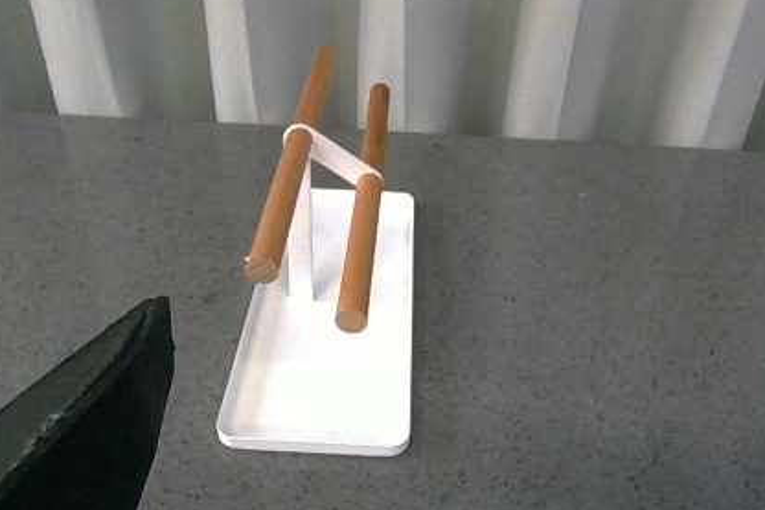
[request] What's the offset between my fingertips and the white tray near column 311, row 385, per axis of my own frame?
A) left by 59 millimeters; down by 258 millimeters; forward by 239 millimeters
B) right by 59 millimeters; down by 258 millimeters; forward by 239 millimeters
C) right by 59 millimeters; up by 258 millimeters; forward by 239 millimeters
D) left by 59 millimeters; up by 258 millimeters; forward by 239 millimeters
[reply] A
